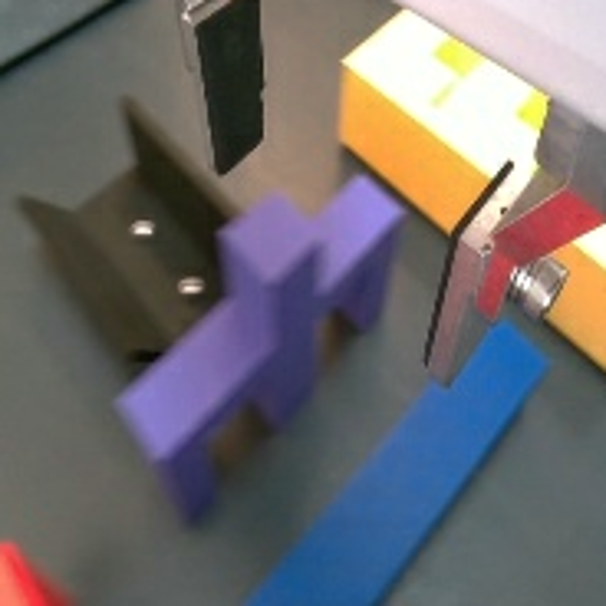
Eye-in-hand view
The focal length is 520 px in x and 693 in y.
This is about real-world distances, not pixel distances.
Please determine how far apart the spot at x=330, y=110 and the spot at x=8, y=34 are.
approximately 270 mm
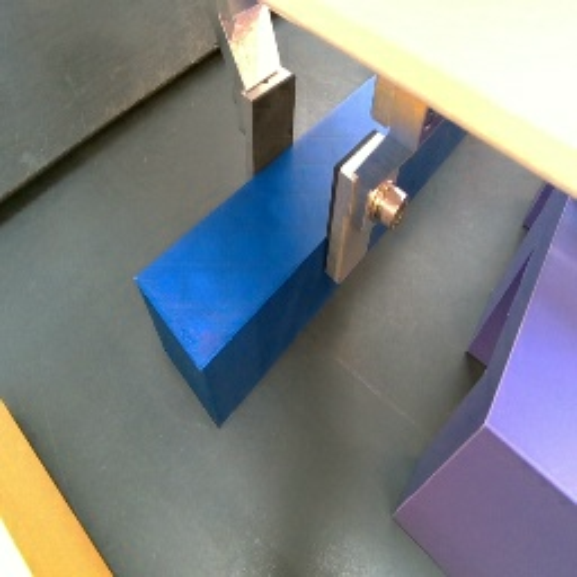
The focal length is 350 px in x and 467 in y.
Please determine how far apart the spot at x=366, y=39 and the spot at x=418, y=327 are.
approximately 108 mm
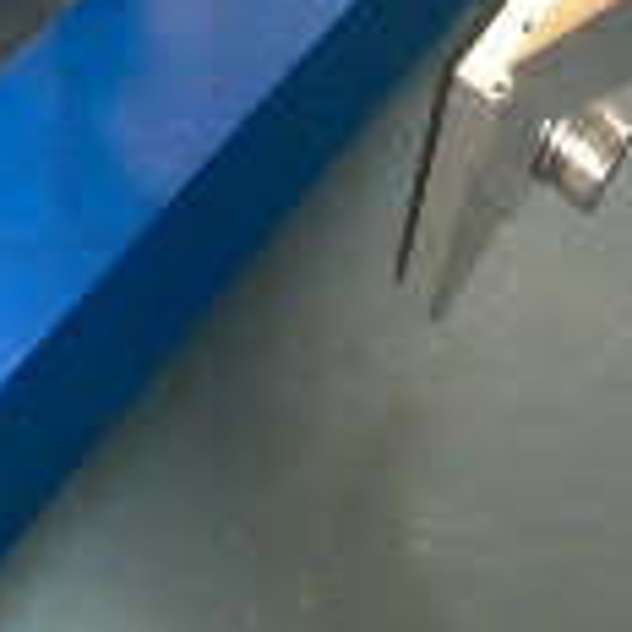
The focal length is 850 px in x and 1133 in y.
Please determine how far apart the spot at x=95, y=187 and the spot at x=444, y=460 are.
approximately 75 mm
